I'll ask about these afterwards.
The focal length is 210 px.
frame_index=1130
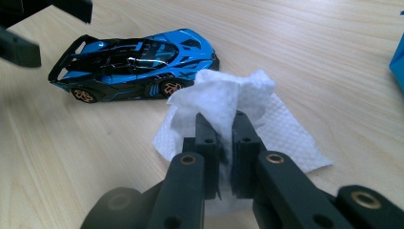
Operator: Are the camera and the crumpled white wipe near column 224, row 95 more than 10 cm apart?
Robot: no
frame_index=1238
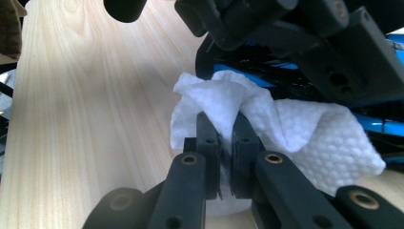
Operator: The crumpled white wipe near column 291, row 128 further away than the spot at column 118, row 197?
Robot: yes
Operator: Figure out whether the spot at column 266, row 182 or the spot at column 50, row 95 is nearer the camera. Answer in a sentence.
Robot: Of the spot at column 50, row 95 and the spot at column 266, row 182, the lower depth value goes to the spot at column 266, row 182.
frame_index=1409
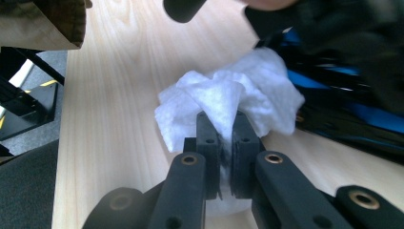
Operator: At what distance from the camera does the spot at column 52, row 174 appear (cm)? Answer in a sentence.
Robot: Relative to the camera, the spot at column 52, row 174 sits at a depth of 20.2 cm.
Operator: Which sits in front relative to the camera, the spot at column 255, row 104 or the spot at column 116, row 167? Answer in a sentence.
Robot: In the comparison between the spot at column 255, row 104 and the spot at column 116, row 167, the closer to the camera is the spot at column 255, row 104.
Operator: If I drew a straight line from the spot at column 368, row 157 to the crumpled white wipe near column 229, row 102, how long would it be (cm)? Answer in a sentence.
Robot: Between the spot at column 368, row 157 and the crumpled white wipe near column 229, row 102, the distance is 8.6 cm.
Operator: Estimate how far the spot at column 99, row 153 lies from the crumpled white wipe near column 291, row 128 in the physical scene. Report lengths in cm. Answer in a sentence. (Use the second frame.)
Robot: Between the crumpled white wipe near column 291, row 128 and the spot at column 99, row 153, the distance is 11.3 cm.
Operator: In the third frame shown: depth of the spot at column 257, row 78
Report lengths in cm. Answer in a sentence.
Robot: The spot at column 257, row 78 appears at a camera distance of 8.7 cm.
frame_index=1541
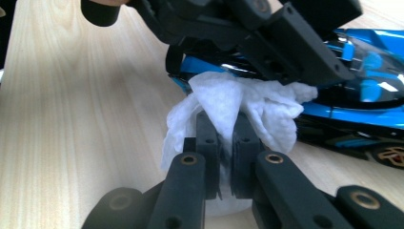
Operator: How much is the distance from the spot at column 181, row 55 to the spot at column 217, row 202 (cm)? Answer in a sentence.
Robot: A string stretched from the spot at column 181, row 55 to the spot at column 217, row 202 would measure 7.8 cm.
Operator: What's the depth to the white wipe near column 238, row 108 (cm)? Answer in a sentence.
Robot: Along the camera's viewing axis, the white wipe near column 238, row 108 is 8.5 cm out.
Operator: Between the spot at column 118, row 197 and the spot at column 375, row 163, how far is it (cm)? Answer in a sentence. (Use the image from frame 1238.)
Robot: Measured point to point, the spot at column 375, row 163 and the spot at column 118, row 197 are 8.0 cm apart.
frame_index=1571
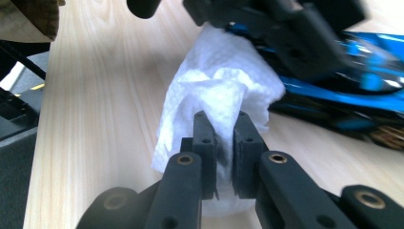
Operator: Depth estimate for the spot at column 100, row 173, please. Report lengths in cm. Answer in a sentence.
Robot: The spot at column 100, row 173 is at a depth of 13.5 cm.
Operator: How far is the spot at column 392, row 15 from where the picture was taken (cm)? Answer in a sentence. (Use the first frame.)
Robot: Along the camera's viewing axis, the spot at column 392, row 15 is 17.9 cm out.
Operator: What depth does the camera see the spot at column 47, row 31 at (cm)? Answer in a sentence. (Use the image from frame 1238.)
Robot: The spot at column 47, row 31 appears at a camera distance of 24.3 cm.
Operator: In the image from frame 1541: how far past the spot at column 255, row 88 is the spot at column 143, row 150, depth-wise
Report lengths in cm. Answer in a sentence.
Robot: Depth-wise, the spot at column 143, row 150 exceeds the spot at column 255, row 88 by 4.0 cm.
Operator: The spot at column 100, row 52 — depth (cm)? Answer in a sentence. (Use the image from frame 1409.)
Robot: The spot at column 100, row 52 has a depth from the camera of 21.5 cm.
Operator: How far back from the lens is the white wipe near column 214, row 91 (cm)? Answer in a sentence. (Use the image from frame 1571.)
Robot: From the look of it, the white wipe near column 214, row 91 is 8.3 cm from the camera.
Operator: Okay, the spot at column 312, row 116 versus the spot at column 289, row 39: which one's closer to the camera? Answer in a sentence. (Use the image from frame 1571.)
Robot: Out of the spot at column 312, row 116 and the spot at column 289, row 39, closest to the camera is the spot at column 289, row 39.
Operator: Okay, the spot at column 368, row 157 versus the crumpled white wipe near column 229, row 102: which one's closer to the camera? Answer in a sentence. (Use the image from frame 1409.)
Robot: Comparing how far the spot at column 368, row 157 and the crumpled white wipe near column 229, row 102 are from the camera, the nearer is the crumpled white wipe near column 229, row 102.
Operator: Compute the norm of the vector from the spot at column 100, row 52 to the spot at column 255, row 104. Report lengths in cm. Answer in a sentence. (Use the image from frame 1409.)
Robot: In the real scene, the spot at column 100, row 52 and the spot at column 255, row 104 are separated by 19.2 cm, point to point.
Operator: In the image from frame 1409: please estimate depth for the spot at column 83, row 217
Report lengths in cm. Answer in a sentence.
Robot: The camera's distance to the spot at column 83, row 217 comes out to 11.9 cm.
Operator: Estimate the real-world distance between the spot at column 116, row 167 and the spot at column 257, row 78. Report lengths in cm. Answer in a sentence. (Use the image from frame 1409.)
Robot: The distance separating the spot at column 116, row 167 and the spot at column 257, row 78 is roughly 10.4 cm.
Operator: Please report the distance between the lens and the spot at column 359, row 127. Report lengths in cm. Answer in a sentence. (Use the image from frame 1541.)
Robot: The spot at column 359, row 127 lies at roughly 8.4 cm from the camera.
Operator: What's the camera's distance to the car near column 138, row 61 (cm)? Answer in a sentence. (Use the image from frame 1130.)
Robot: Along the camera's viewing axis, the car near column 138, row 61 is 17.6 cm out.
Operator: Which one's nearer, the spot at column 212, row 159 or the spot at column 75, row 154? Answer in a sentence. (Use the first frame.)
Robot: Measured from the camera, the closer of the spot at column 212, row 159 and the spot at column 75, row 154 is the spot at column 212, row 159.
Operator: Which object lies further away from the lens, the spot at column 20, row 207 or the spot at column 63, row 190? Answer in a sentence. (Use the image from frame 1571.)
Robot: For the spot at column 20, row 207 versus the spot at column 63, row 190, the deeper object is the spot at column 20, row 207.
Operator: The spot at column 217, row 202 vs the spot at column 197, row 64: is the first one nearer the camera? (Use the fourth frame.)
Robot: yes
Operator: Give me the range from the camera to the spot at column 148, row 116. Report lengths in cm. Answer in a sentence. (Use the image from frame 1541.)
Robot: The spot at column 148, row 116 lies at roughly 13.8 cm from the camera.
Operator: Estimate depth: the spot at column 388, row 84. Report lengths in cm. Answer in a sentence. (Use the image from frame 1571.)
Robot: Measured from the camera, the spot at column 388, row 84 is 10.7 cm away.
